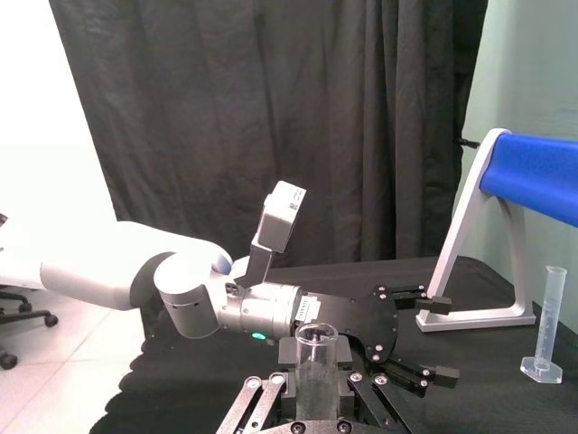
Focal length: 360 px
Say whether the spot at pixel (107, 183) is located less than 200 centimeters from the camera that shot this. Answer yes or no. Yes
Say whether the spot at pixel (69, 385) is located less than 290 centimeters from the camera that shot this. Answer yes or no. Yes
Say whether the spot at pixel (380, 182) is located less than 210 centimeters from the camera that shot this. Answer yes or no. Yes
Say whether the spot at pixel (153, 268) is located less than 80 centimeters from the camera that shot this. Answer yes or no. Yes
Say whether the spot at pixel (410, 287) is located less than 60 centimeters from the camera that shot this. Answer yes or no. Yes
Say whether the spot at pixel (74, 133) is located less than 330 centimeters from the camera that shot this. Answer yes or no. Yes
